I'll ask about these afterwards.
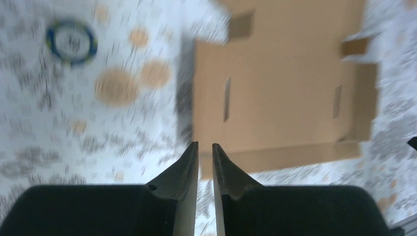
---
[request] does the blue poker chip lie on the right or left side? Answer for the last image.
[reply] left
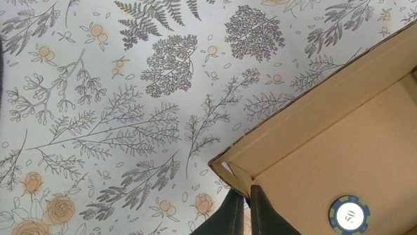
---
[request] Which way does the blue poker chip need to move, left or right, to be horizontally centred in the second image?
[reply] left
